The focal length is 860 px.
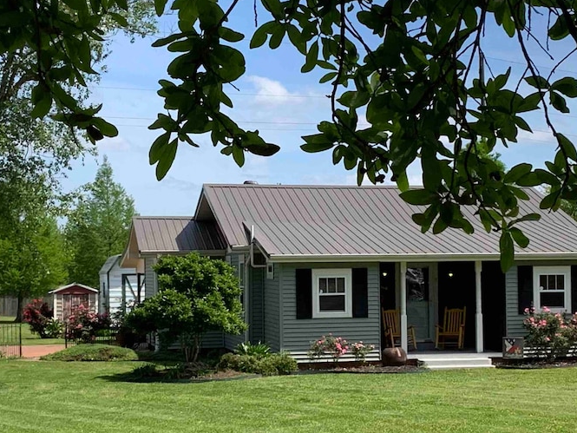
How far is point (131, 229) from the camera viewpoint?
2536 cm

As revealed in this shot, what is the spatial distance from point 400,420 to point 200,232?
44.9 feet

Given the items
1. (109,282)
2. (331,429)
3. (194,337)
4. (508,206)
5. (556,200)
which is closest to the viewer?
(556,200)

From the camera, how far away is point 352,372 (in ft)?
59.9

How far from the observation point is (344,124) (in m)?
3.16

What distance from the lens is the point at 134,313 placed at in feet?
60.3

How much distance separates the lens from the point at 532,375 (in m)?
17.5

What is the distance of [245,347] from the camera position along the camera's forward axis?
1919cm

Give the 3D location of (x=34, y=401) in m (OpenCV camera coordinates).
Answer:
(-4.31, 3.14, 14.76)

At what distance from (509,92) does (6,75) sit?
583 inches

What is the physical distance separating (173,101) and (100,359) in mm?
20911

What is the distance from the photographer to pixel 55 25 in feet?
10.3

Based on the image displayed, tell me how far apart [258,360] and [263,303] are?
3630 mm

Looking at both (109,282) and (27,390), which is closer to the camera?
(27,390)

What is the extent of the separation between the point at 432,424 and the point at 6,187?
29.6 feet

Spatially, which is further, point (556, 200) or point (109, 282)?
point (109, 282)

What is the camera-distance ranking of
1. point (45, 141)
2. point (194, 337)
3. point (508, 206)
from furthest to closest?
point (194, 337) → point (45, 141) → point (508, 206)

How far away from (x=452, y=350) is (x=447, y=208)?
760 inches

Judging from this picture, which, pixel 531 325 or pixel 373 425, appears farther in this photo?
pixel 531 325

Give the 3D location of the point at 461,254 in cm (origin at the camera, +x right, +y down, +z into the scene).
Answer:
(394, 87, 1952)

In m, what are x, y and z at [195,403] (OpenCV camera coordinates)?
(-1.50, 3.03, 13.97)

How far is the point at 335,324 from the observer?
19.6 meters

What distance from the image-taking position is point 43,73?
3113 millimetres
